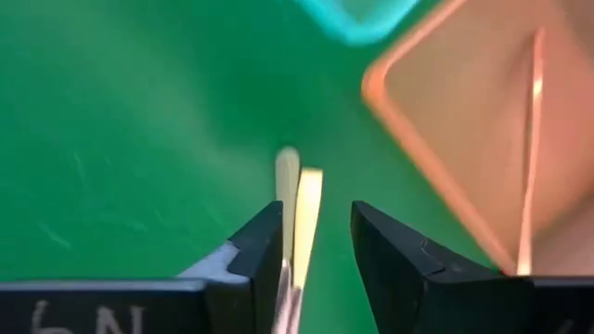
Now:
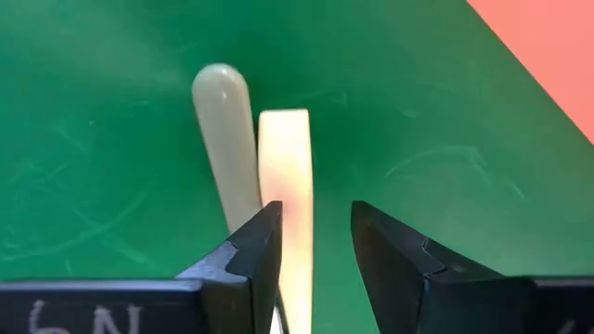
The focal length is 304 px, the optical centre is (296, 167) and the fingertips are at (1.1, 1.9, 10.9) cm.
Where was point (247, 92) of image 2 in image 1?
[299, 160]
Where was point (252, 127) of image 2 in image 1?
[298, 176]
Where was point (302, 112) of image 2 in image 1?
[320, 171]
